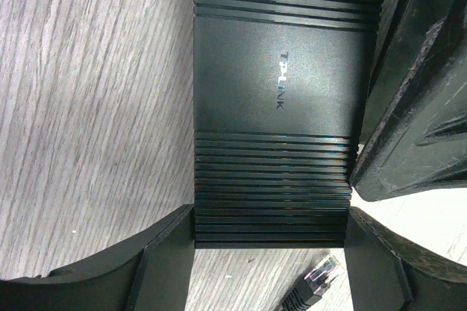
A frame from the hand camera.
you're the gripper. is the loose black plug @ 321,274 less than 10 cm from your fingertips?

yes

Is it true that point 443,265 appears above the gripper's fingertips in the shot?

no

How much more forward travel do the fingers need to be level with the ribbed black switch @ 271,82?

1.7 cm

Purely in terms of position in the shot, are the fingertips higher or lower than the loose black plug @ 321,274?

higher

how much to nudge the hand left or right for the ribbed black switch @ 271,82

0.2 cm to the right

